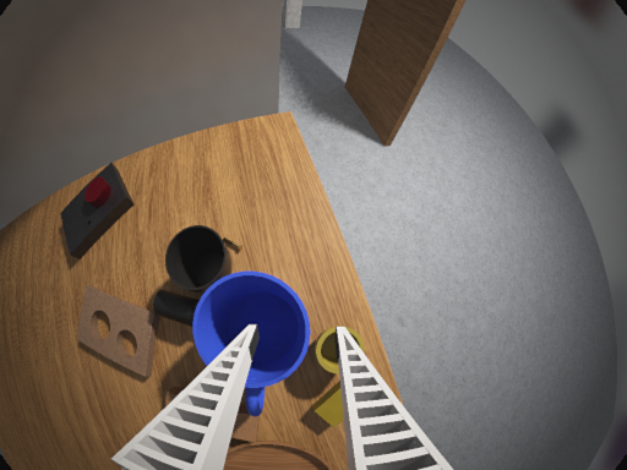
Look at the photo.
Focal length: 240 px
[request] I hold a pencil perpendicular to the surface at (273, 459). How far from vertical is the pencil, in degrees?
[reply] ~0°
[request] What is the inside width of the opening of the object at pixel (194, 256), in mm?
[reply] ~57 mm
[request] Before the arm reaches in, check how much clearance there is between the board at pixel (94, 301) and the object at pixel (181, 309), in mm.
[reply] ~8 mm
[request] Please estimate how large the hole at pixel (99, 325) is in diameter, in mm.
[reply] ~38 mm
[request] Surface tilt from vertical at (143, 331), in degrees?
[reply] ~89°
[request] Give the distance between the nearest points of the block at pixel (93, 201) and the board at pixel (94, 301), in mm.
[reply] ~54 mm
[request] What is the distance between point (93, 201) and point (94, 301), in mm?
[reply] ~130 mm
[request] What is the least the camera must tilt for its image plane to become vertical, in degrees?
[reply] ~68°
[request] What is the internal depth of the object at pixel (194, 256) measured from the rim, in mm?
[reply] ~58 mm
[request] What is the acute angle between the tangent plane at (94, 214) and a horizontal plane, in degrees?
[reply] ~1°
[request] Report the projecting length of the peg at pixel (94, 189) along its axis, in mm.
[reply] ~17 mm
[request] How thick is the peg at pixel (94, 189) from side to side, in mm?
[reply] ~40 mm
